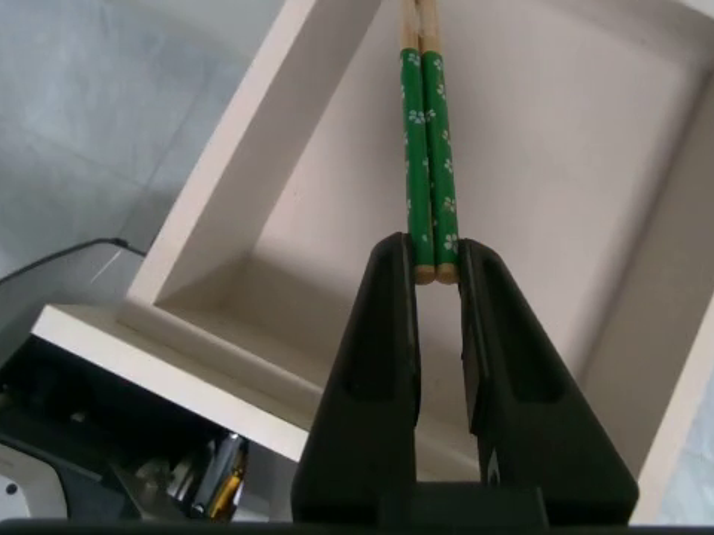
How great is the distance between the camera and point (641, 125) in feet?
1.52

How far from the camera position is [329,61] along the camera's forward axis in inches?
16.60

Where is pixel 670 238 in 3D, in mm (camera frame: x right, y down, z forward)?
(254, -24, 374)

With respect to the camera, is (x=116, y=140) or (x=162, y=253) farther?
(x=116, y=140)

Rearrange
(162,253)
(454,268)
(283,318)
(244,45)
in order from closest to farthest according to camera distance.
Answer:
1. (454,268)
2. (162,253)
3. (283,318)
4. (244,45)

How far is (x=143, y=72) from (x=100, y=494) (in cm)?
72.5

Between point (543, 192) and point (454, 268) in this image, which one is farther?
point (543, 192)

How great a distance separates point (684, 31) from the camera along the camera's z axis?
433 millimetres

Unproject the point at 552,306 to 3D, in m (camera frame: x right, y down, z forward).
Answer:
(0.187, 0.037, 0.450)

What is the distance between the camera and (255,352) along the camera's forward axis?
33.2 centimetres

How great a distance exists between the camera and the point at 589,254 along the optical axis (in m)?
0.46

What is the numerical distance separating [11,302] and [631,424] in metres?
0.66

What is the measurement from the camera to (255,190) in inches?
15.95

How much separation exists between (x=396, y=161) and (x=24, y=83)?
2.573 feet

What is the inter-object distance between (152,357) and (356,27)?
33.4cm

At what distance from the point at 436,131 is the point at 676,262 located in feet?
0.96

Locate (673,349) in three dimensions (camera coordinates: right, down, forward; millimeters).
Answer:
(209, 55, 304)

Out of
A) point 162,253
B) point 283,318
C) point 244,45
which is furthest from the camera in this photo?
point 244,45

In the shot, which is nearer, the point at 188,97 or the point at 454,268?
the point at 454,268

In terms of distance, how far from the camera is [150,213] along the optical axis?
2.850 ft

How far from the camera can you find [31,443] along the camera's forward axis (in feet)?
1.42

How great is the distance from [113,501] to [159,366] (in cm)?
21.6

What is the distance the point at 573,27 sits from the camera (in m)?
0.47
